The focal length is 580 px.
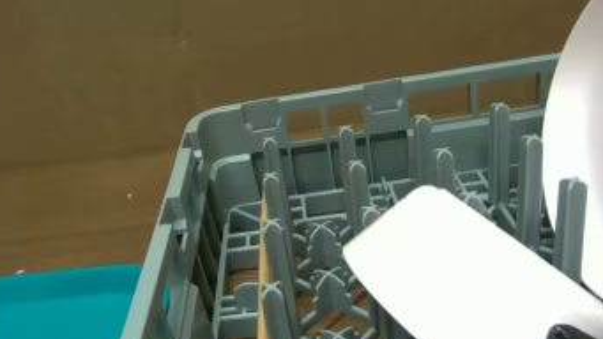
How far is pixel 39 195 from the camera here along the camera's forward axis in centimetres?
58.4

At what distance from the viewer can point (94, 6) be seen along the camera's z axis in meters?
0.567

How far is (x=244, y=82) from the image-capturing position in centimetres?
60.7

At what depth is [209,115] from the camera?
434mm

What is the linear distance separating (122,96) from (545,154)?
43.2cm

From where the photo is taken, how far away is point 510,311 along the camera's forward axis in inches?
8.38

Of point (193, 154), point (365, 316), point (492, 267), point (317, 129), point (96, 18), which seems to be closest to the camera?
point (492, 267)

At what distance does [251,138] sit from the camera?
1.465 feet

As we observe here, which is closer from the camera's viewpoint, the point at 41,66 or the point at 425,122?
the point at 425,122

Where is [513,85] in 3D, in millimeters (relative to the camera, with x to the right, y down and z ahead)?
(166, -66, 460)

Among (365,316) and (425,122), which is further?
(425,122)

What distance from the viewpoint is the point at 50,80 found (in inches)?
23.84

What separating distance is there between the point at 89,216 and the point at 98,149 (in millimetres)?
140

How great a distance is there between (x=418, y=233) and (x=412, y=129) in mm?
212

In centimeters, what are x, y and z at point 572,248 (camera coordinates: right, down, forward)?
(14.4, 4.2, 31.9)

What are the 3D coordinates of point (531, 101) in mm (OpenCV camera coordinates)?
(181, -54, 464)

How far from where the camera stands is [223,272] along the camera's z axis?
1.304 ft

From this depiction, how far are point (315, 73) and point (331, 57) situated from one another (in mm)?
24

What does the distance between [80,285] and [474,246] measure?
29.9 centimetres

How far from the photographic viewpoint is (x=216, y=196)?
44.0cm

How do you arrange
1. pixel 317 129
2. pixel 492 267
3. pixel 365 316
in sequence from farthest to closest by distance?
pixel 317 129
pixel 365 316
pixel 492 267

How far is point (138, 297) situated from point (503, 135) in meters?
0.296
